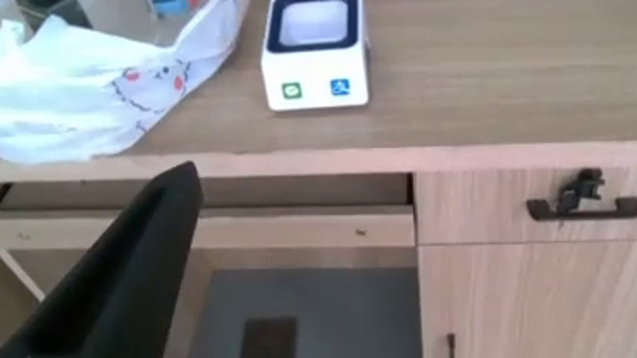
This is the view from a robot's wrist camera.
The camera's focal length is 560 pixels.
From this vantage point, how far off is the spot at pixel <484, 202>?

Around 526 millimetres.

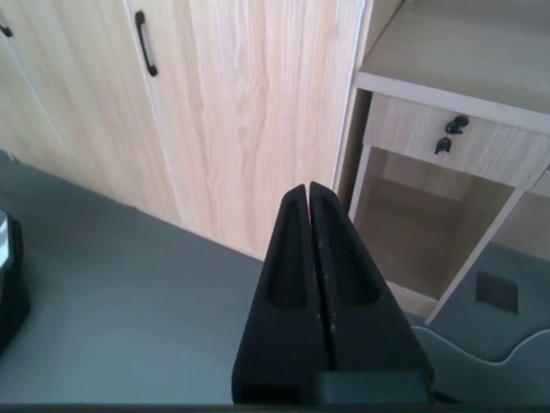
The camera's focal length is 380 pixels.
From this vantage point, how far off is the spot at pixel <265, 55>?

Around 694 millimetres.

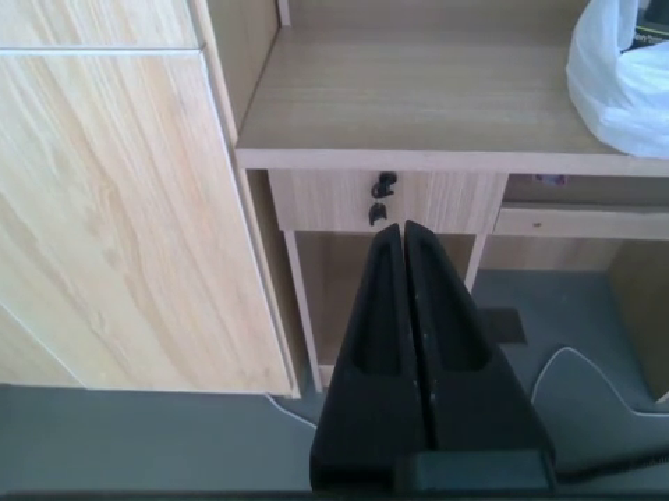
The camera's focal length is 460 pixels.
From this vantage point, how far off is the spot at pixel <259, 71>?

Around 658 millimetres.

